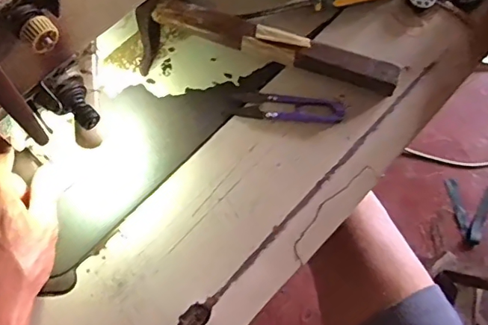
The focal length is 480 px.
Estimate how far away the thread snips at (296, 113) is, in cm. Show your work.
Edges: (232, 103), (345, 113)
Actual size ≈ 9.9 cm
Apparent size = √((345 - 232)² + (113 - 103)²) = 113 px
Distance from the camera = focal length × actual size / apparent size = 480 × 9.9 / 113 = 42.1 cm
